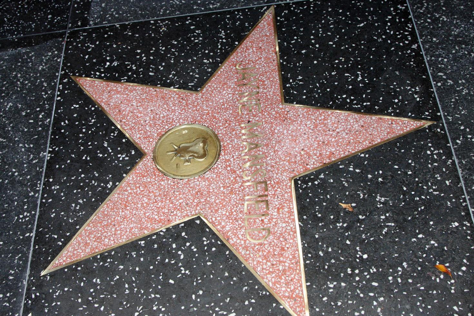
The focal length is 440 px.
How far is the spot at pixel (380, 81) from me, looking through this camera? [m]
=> 1.026
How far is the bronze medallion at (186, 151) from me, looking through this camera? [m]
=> 0.976
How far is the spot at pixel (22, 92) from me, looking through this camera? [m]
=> 1.132
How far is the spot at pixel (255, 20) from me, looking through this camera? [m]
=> 1.142
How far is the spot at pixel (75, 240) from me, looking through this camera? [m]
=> 0.933
